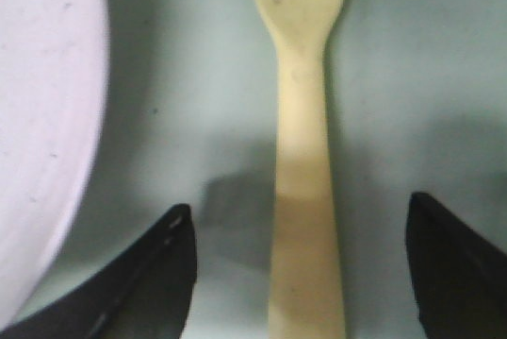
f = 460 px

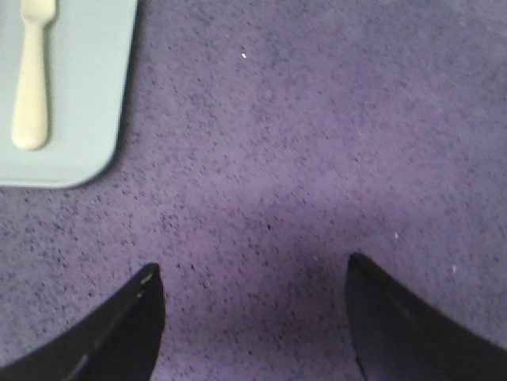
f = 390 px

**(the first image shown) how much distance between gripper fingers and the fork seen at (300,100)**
approx. 3.5 cm

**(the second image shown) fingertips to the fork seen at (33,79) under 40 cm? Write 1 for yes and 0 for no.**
1

